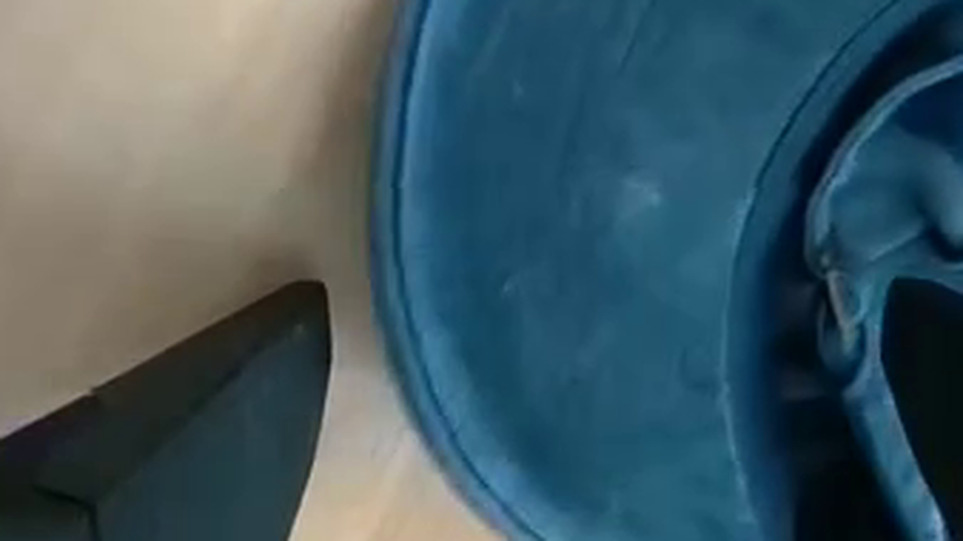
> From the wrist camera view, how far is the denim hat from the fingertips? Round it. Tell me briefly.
The denim hat is 6 centimeters away.
